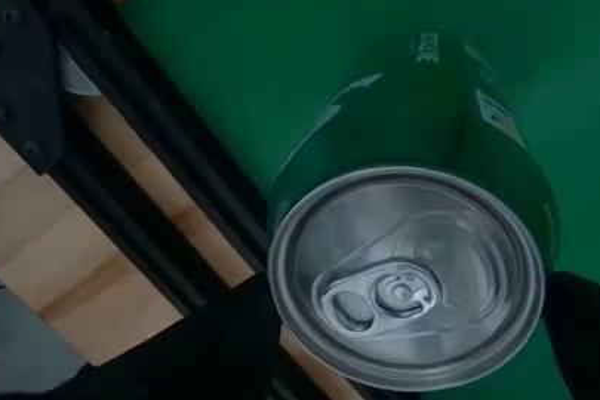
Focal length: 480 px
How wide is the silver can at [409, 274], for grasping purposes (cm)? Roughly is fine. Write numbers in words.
Five centimetres.
